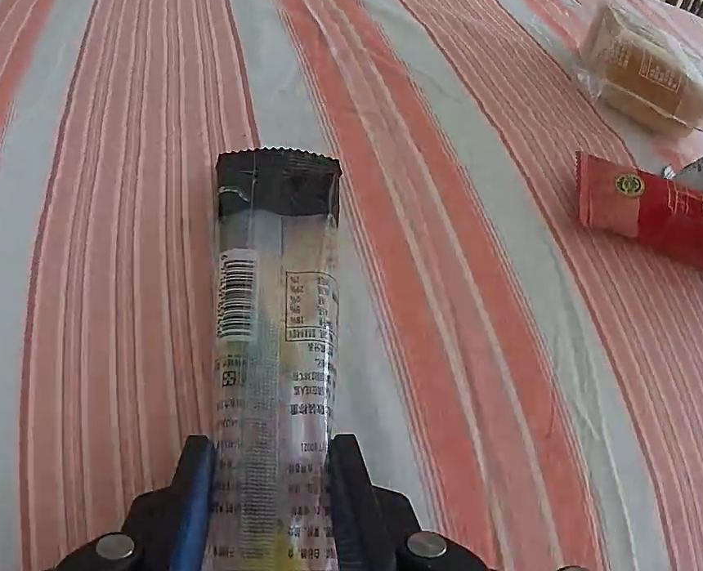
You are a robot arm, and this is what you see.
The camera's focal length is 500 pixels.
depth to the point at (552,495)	132 millimetres.
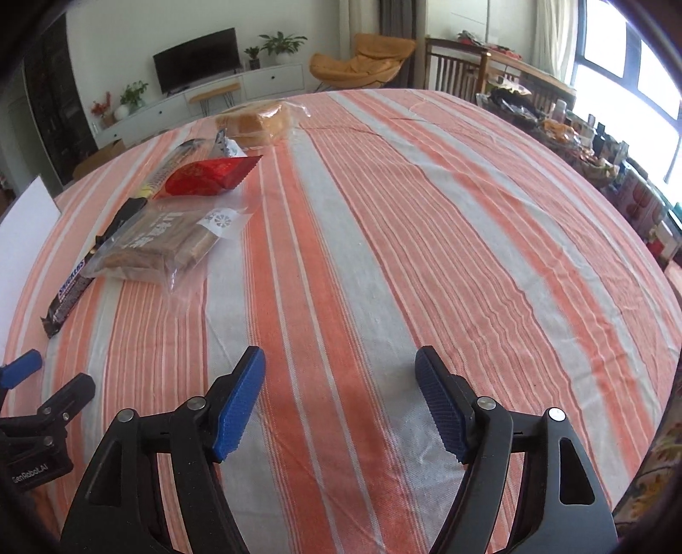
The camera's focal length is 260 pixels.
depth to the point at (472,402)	72 millimetres.
